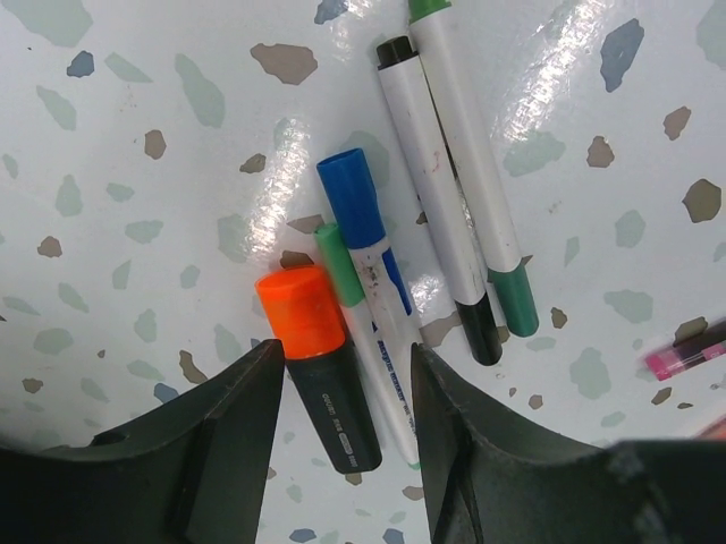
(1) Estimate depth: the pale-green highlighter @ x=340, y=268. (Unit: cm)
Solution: 16.1
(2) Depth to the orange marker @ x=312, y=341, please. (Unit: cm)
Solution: 16.9
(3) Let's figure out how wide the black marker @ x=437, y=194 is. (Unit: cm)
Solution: 1.4
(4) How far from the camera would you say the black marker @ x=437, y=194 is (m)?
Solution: 0.152
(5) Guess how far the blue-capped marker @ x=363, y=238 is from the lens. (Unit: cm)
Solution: 15.1
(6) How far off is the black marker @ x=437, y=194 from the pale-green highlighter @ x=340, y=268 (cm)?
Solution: 4.3
